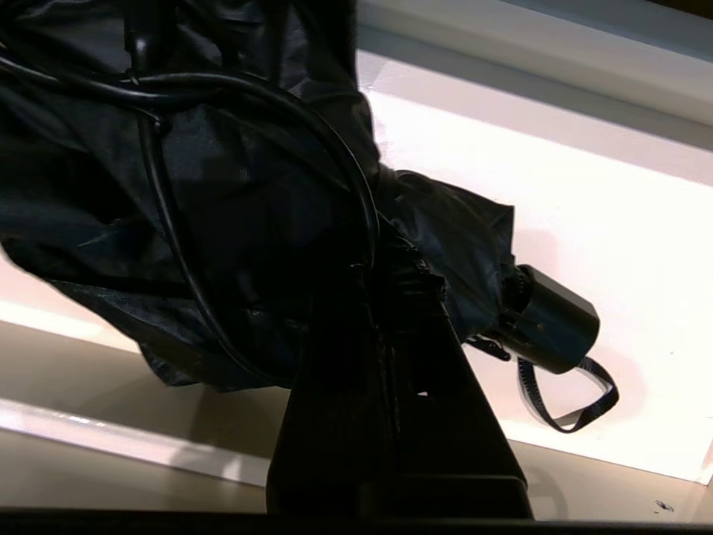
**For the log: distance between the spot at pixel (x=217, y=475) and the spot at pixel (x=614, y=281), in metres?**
It comes to 0.206 metres.

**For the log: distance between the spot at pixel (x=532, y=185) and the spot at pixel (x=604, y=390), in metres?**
It comes to 0.119 metres.

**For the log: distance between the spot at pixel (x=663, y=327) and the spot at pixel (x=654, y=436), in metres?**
It comes to 0.063 metres.

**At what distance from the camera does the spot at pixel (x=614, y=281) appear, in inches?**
About 9.6 inches.

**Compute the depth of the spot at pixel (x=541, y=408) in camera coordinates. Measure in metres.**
The camera is 0.253 metres from the spot at pixel (x=541, y=408).

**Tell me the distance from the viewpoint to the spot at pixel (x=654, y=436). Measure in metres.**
Estimated at 0.268 metres.

